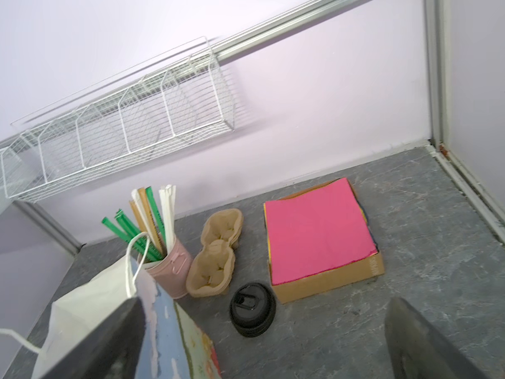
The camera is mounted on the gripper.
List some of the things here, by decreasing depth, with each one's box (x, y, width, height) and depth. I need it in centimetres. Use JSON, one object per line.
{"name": "white wire basket", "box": [1, 49, 234, 153], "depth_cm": 69.8}
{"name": "pink cup", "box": [145, 239, 47, 60], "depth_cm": 60.5}
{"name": "pink paper sheet", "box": [265, 178, 112, 107], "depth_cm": 58.0}
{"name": "black plastic cup lid", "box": [230, 282, 46, 55], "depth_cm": 52.6}
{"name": "cardboard box", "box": [268, 179, 117, 124], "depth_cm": 50.1}

